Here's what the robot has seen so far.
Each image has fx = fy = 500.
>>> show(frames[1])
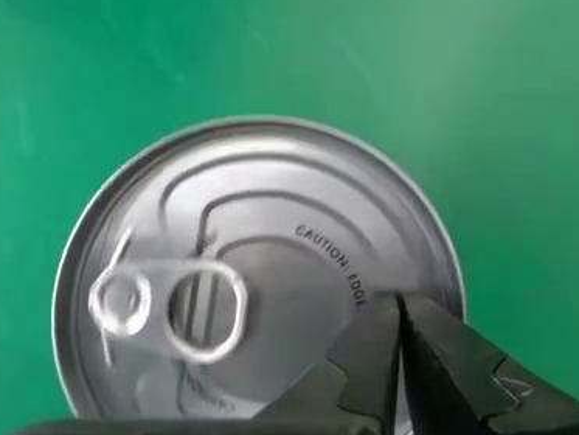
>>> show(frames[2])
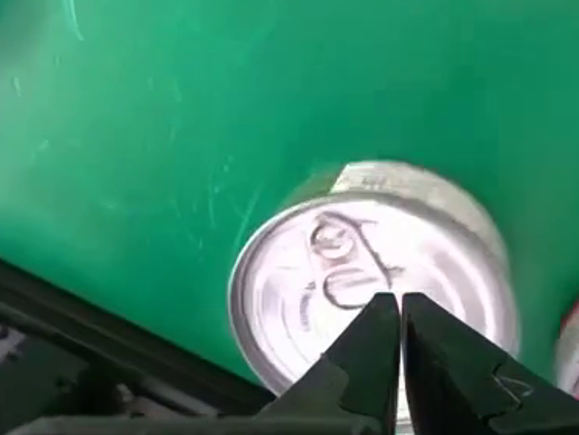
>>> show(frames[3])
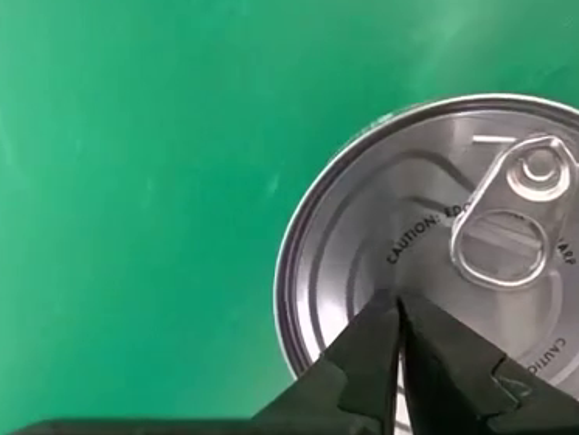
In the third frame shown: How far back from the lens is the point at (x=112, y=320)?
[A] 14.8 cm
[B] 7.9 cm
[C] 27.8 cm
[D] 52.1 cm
A
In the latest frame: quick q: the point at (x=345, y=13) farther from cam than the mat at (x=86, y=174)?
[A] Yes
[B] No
B
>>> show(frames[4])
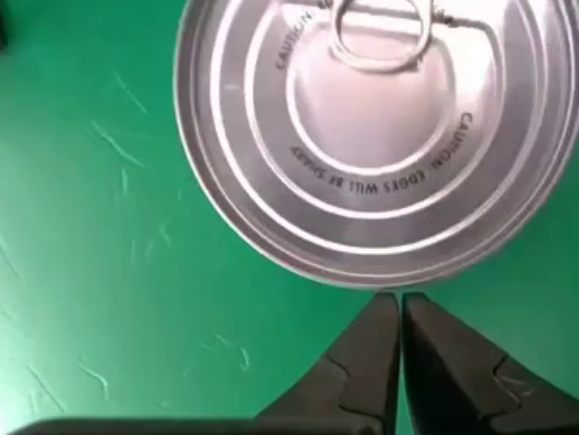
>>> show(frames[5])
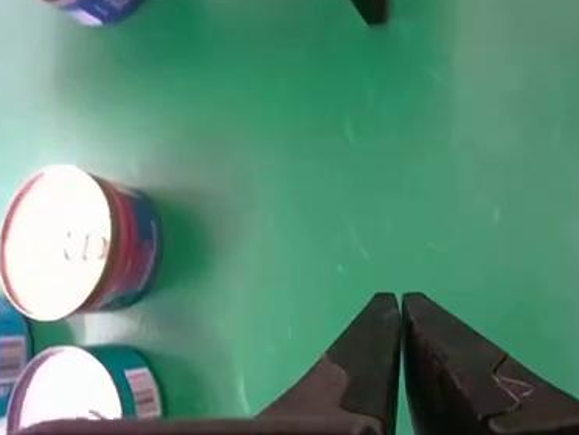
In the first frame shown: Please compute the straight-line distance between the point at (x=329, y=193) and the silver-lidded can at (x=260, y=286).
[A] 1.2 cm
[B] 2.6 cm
B
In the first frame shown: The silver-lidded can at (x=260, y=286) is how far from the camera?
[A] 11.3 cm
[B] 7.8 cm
A
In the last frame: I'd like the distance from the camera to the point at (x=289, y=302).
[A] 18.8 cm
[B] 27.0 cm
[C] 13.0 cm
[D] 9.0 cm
B
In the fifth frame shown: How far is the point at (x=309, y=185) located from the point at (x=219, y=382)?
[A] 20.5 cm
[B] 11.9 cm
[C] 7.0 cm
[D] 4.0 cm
B
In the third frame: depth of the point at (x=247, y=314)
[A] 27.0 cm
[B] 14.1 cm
B
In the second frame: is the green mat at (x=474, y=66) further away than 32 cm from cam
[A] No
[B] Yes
A
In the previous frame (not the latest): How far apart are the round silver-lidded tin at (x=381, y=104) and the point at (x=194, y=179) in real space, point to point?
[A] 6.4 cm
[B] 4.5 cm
A
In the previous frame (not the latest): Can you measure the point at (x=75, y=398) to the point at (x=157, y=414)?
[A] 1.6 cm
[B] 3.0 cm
B
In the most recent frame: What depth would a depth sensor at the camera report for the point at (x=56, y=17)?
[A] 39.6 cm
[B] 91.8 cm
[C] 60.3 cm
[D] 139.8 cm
A
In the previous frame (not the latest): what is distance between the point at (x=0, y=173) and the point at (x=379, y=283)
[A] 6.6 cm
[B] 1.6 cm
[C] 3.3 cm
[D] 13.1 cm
D
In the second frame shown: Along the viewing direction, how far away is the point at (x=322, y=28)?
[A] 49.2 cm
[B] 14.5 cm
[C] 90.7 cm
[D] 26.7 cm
B
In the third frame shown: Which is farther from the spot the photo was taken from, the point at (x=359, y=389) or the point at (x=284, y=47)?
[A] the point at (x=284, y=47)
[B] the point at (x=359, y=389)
A
